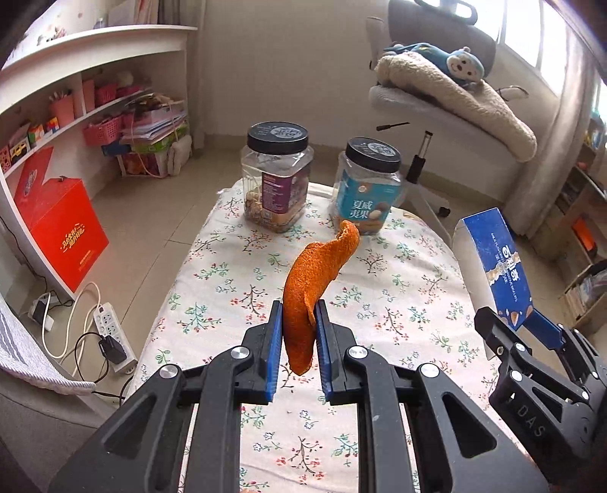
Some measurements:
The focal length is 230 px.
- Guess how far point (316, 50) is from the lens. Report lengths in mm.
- about 795 mm
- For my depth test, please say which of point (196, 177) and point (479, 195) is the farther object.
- point (479, 195)
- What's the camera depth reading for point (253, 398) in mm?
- about 63 mm
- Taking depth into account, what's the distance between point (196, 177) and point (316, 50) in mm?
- about 848 mm
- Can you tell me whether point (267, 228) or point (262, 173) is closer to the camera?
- point (262, 173)
